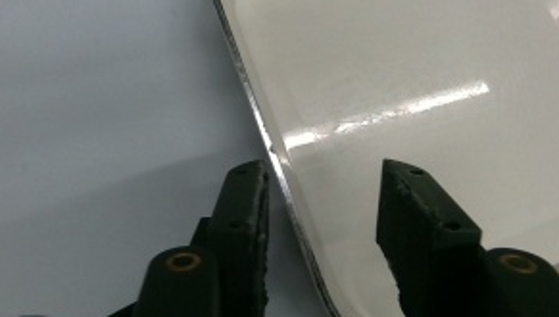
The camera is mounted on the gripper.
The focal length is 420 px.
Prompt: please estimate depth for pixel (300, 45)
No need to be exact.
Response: 0.15 meters

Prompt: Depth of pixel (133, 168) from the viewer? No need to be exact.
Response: 0.13 meters

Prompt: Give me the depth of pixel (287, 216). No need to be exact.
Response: 0.13 meters

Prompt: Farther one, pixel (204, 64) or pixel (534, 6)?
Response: pixel (534, 6)

